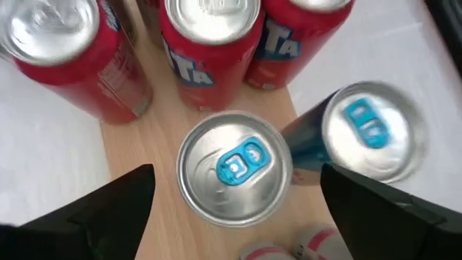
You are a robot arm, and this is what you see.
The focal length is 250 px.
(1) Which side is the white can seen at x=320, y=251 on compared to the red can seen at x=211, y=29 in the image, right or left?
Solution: right
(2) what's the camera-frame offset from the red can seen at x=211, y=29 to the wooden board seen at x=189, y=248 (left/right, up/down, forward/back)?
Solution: left: 2.1 centimeters, down: 15.9 centimeters, forward: 9.4 centimeters
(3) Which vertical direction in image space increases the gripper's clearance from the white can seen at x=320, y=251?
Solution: up
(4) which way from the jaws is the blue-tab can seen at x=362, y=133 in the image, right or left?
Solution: right
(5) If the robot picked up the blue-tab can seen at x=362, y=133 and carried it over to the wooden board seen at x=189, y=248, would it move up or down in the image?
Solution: down
